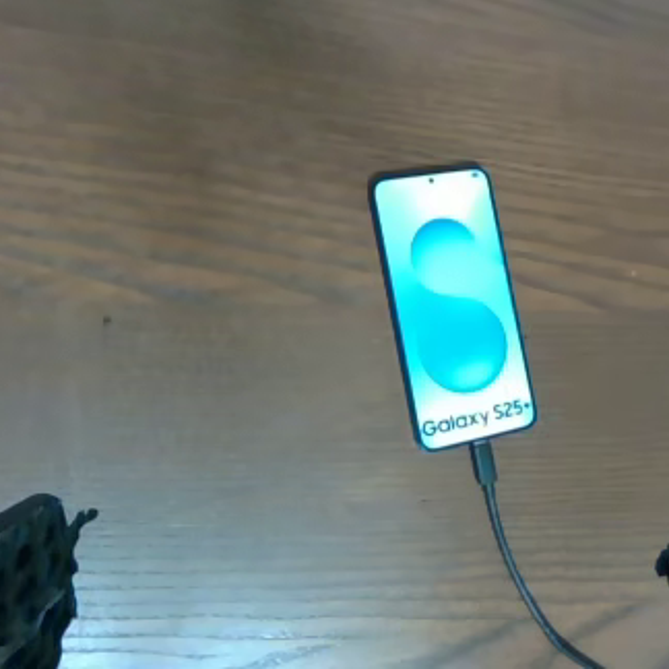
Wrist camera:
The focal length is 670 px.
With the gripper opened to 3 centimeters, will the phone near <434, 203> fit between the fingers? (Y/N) N
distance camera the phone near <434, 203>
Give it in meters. 0.391 meters
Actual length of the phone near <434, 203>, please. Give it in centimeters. 15.8 centimeters
